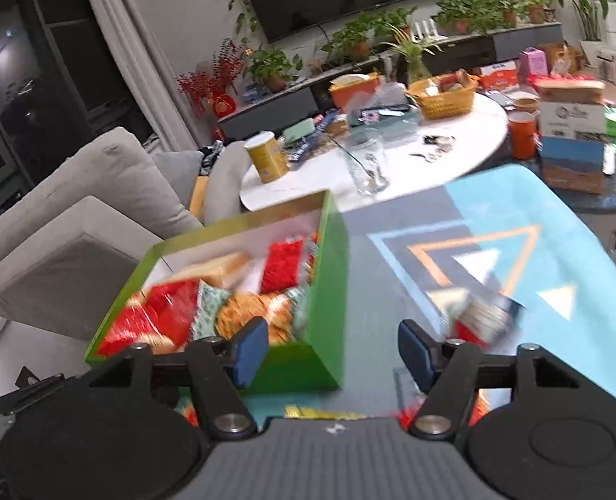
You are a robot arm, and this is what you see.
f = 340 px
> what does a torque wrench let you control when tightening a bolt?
how much torque is applied
> what is distance of the yellow can seen at (267,158) to the camera
approx. 0.858 m
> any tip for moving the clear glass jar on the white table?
grip gently, it could break
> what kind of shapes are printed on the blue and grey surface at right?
triangles
> The white round table seen at (458,139) is how far from the camera?
approx. 0.683 m
> Find the distance between the blue patterned cloth seen at (535,232) and the grey sofa seen at (76,232).
approx. 0.591 m
> Depth reading at the grey sofa seen at (76,232)?
approx. 0.430 m
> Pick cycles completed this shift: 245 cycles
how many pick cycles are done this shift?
245 cycles
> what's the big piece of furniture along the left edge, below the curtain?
a grey sofa
